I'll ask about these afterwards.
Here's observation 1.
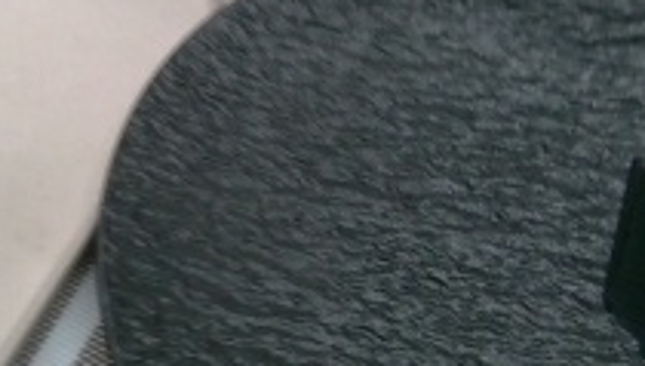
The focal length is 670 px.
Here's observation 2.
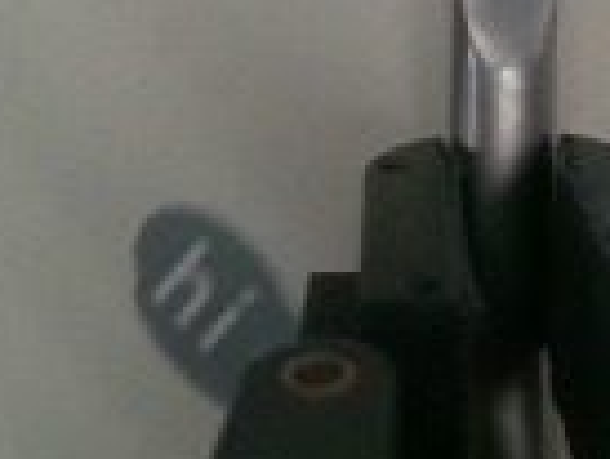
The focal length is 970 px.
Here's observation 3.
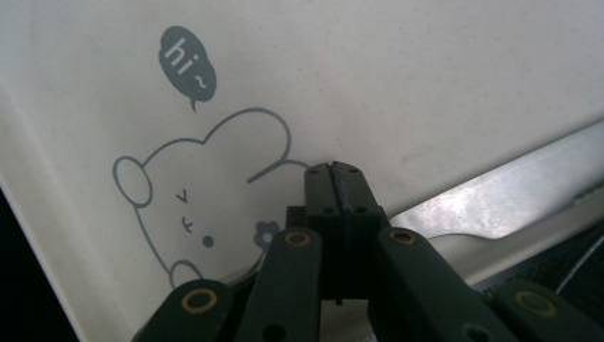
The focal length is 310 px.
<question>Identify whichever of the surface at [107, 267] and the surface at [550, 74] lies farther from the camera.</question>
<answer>surface at [107, 267]</answer>
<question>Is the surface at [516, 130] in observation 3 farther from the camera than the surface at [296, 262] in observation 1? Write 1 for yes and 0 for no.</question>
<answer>0</answer>
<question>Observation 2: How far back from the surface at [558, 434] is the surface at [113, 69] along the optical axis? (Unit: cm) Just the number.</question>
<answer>3.5</answer>
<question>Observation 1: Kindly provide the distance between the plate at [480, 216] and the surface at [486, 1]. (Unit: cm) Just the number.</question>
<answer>7.8</answer>
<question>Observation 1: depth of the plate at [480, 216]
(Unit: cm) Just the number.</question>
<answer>20.1</answer>
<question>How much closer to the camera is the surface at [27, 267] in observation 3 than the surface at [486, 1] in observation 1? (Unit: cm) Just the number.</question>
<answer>9.3</answer>
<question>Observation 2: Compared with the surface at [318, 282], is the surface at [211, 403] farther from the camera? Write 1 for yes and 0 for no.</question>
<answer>1</answer>
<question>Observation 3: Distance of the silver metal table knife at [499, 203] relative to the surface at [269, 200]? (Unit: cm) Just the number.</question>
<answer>8.0</answer>
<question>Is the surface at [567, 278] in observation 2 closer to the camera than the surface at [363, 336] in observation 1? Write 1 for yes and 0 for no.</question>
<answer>1</answer>
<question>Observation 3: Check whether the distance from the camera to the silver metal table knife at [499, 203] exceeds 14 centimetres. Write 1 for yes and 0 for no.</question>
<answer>0</answer>
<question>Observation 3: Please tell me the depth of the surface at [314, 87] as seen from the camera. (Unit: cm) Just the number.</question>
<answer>11.4</answer>
